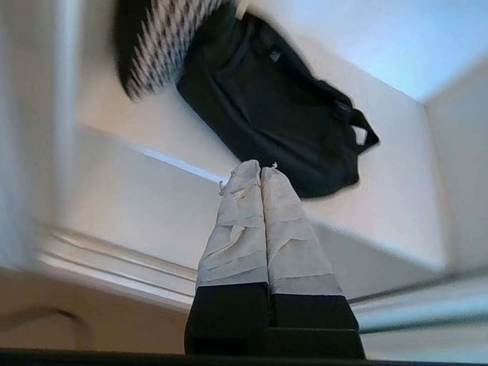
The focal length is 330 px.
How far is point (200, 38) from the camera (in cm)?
44.3
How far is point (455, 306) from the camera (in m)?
0.689
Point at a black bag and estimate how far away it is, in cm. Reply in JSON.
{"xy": [282, 118], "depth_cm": 48.3}
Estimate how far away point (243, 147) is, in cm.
47.7
